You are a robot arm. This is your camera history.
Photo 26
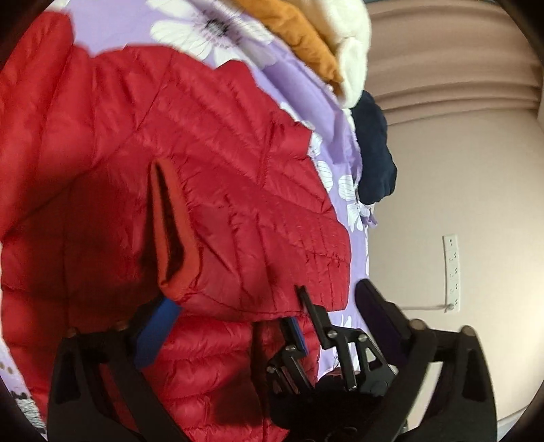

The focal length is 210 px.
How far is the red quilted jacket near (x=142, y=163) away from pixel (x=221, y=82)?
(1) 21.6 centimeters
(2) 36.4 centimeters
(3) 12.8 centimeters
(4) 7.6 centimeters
3
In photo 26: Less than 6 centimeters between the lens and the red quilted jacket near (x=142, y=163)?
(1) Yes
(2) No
2
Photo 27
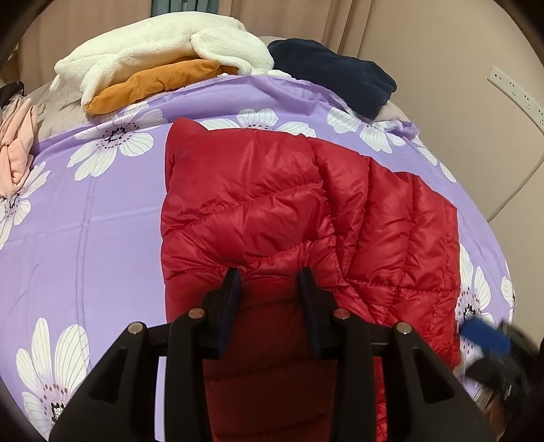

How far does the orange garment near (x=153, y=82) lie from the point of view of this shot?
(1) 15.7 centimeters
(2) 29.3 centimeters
2
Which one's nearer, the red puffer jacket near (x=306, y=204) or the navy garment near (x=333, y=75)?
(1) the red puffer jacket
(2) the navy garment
1
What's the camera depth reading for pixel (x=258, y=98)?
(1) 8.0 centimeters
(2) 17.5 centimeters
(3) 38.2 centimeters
3
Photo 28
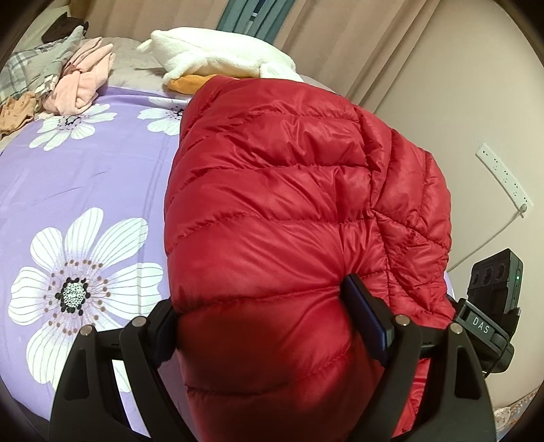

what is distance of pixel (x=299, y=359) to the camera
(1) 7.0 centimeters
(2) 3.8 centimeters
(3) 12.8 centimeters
1
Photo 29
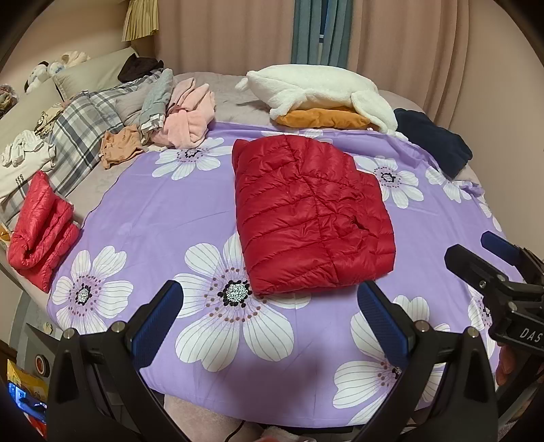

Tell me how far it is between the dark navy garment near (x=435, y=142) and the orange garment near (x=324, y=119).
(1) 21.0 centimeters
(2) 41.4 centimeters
2
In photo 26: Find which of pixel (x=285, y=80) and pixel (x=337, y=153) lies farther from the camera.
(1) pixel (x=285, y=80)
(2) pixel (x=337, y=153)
2
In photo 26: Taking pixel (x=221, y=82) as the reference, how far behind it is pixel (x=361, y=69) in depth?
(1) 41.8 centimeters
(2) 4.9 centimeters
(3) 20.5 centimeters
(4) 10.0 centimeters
3
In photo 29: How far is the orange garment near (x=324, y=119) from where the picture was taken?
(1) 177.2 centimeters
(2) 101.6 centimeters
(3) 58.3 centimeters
3
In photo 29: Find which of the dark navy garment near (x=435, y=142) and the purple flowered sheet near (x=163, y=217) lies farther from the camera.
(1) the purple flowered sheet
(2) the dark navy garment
2
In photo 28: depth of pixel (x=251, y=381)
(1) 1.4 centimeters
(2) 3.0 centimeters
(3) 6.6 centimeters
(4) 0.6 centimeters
3
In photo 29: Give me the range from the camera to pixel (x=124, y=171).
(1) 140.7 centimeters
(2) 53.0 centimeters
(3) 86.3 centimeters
2
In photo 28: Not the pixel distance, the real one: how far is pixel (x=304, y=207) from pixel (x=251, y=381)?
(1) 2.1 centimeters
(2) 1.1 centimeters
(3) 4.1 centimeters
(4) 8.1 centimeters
4
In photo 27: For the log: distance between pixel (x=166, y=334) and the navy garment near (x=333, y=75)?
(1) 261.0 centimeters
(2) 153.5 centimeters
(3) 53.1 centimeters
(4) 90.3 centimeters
3
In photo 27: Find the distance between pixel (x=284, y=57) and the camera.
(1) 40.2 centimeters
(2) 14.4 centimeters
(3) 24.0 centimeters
1
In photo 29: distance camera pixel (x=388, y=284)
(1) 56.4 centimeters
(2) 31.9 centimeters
2
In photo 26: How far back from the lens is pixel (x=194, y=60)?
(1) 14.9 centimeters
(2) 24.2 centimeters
1
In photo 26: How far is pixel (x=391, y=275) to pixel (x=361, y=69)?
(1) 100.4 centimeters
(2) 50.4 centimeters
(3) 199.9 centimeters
1
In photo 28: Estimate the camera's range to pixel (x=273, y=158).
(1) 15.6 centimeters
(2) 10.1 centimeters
2
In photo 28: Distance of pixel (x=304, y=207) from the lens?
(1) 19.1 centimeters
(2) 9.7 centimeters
2
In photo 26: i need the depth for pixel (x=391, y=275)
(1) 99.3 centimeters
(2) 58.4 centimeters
1
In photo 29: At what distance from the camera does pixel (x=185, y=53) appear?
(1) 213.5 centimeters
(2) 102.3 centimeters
2
